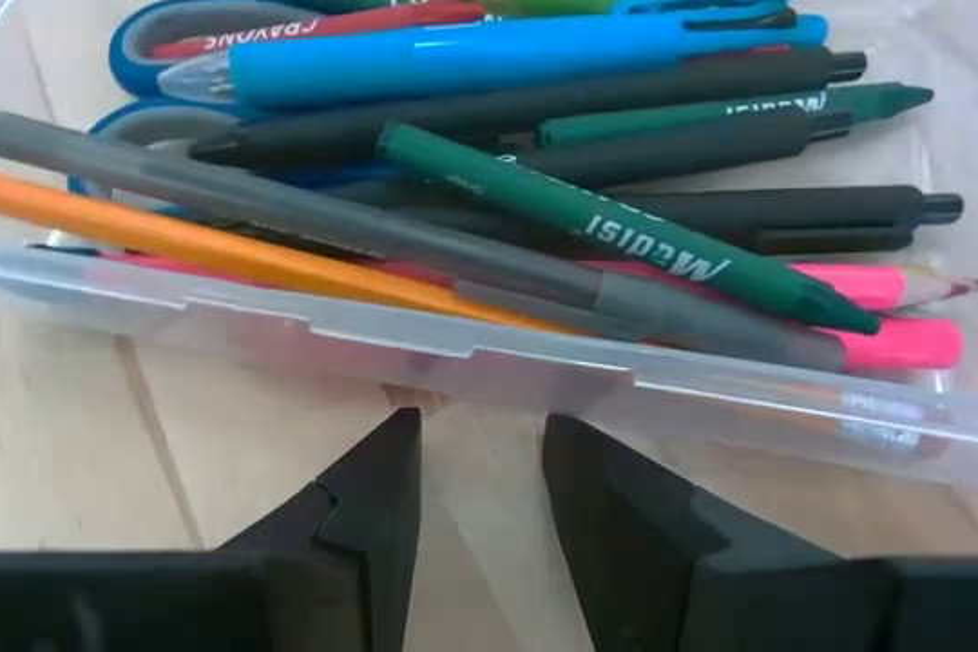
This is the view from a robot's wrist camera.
Is the box at (919, 424) on the gripper's right or left side?
right
With depth held fixed, what translation aligns the gripper with the green pen at (692, 256) in centimeters? Count right and down as positive.
3.6, -3.1
From the gripper's perspective, how far above or below its aim is the box at (919, 424) in centimeters? Positive means down.
-0.4
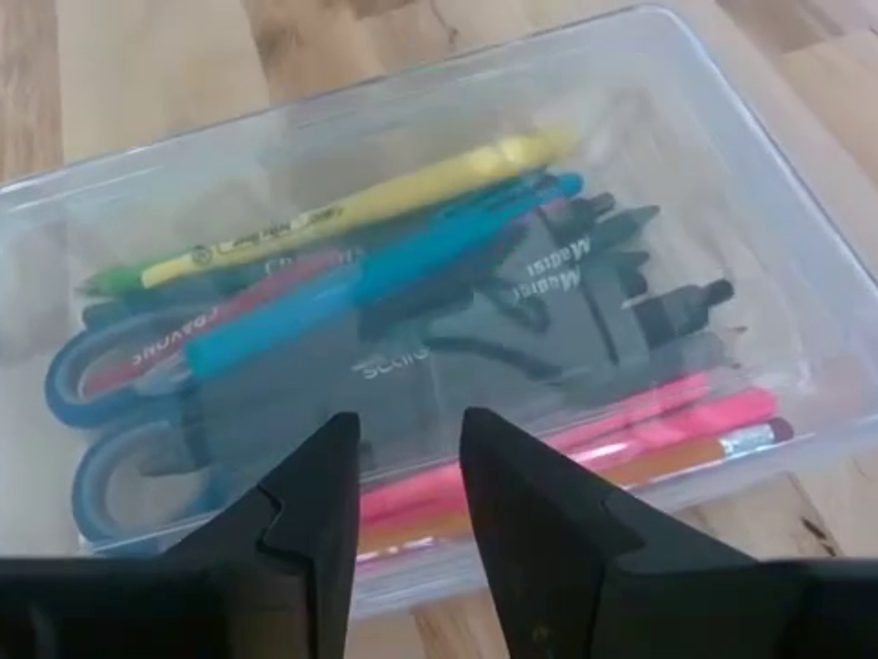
Is the box at (513, 231) on the gripper's right or left side?
right
With depth held fixed, what translation aligns the gripper with the yellow pen at (525, 152) in centimeters? Positive means right and down.
4.4, -4.3
From the gripper's perspective, how far above or below its aim is the box at (513, 231) in centimeters? Count down as positive.
-2.1
